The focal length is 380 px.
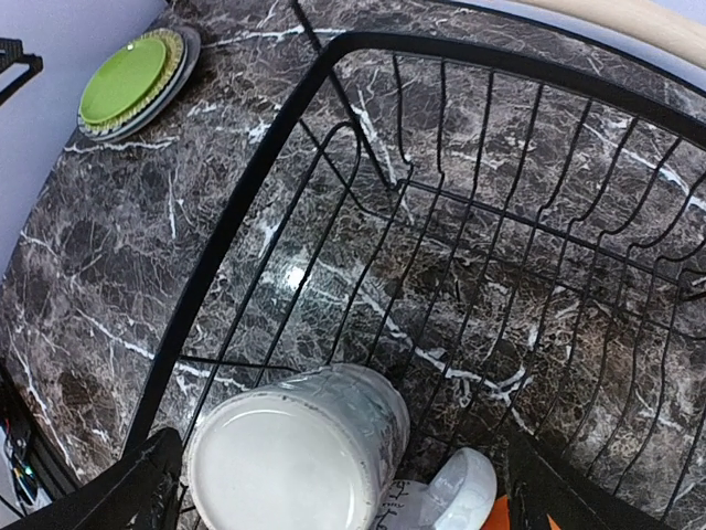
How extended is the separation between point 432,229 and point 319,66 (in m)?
0.164

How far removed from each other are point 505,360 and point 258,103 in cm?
35.3

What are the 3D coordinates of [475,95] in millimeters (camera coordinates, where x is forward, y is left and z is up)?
(320, -126, 162)

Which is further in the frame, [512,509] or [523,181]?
[523,181]

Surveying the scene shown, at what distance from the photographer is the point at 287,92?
1.244 feet

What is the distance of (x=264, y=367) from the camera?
286 millimetres

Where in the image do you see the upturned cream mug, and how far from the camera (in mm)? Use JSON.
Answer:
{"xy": [298, 453], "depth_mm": 120}

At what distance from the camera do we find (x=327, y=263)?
314 mm

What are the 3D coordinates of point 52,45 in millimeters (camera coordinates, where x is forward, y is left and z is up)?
(427, 485, 367)

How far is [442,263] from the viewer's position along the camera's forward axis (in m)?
0.288

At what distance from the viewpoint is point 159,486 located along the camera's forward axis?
8.0cm

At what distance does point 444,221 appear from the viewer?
29.7 centimetres

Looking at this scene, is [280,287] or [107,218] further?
[107,218]

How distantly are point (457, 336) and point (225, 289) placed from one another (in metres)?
0.204

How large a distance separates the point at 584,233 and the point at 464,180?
0.110m

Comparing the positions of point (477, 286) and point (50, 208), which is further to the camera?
point (50, 208)

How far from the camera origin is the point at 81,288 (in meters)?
0.392

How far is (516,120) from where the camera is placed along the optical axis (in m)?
0.302
